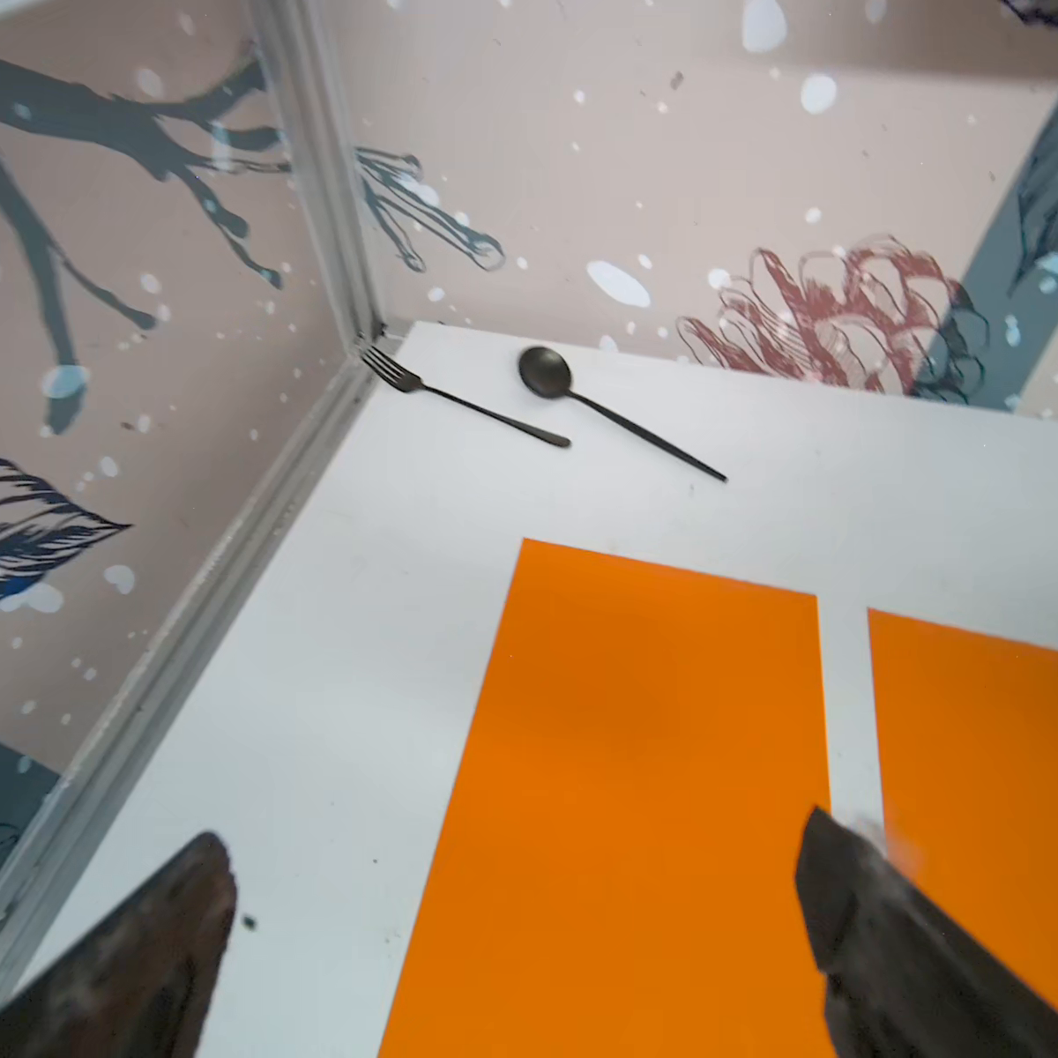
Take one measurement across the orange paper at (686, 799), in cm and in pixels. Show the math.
Real span ≈ 21.2 cm
Edge pixels: (451, 799), (827, 799)
Span in pixels = 827 - 451 = 376 px
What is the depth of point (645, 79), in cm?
44.7
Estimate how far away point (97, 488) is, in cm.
39.3
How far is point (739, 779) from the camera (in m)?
0.342
